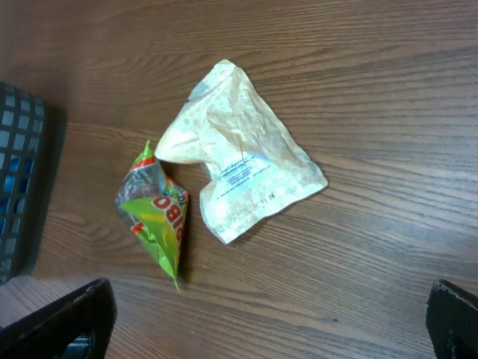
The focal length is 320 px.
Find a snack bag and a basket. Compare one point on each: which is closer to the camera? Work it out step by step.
Snack bag: pixel (150, 199), depth ≈ 38.8 cm
Basket: pixel (7, 130), depth ≈ 50.7 cm
Depths: 38.8 < 50.7
Closer to the camera: snack bag
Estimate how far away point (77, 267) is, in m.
0.54
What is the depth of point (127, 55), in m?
0.55
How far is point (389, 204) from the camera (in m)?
0.31
